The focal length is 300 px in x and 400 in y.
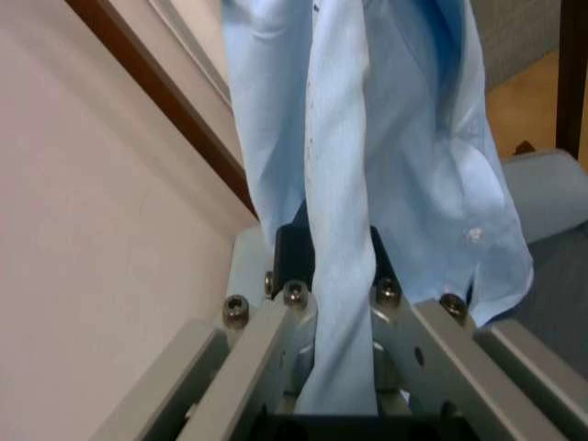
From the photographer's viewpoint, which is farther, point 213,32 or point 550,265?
point 213,32

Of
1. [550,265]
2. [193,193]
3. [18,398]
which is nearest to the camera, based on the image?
[18,398]

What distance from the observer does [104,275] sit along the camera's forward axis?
0.491m

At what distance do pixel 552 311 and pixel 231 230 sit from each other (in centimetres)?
70.3

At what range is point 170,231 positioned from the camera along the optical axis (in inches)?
25.47

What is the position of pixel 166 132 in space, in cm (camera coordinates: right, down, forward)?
(-30.9, -16.7, 73.2)

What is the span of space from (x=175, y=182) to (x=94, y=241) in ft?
0.778

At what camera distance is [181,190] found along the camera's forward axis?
2.346 feet

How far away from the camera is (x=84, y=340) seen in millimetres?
431

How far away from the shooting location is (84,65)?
1.875 ft

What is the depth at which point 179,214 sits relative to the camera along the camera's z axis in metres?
0.688

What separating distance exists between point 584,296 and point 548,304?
47 millimetres

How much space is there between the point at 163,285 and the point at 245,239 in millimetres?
203

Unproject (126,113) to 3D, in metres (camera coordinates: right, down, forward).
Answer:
(-0.357, -0.177, 0.636)

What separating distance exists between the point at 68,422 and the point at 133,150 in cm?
39.7

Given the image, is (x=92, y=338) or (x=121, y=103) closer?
(x=92, y=338)

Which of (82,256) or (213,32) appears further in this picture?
(213,32)

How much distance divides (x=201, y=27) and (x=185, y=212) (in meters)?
0.443

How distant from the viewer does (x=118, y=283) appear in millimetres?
509

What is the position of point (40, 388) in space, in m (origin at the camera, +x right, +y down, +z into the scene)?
(-0.317, 0.156, 0.371)

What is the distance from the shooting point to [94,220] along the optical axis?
1.660 feet

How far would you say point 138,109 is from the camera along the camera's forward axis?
0.669 m

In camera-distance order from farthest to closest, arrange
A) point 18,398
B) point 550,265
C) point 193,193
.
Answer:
1. point 193,193
2. point 550,265
3. point 18,398
